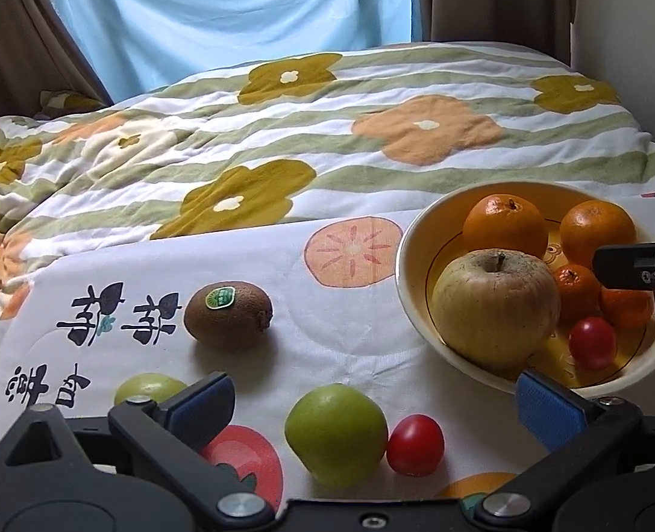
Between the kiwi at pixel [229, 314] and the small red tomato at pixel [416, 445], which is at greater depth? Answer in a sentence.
That's the kiwi.
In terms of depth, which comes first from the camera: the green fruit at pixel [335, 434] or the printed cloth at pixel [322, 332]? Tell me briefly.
Looks like the green fruit.
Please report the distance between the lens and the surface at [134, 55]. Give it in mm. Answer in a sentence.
The surface at [134, 55] sits about 1435 mm away.
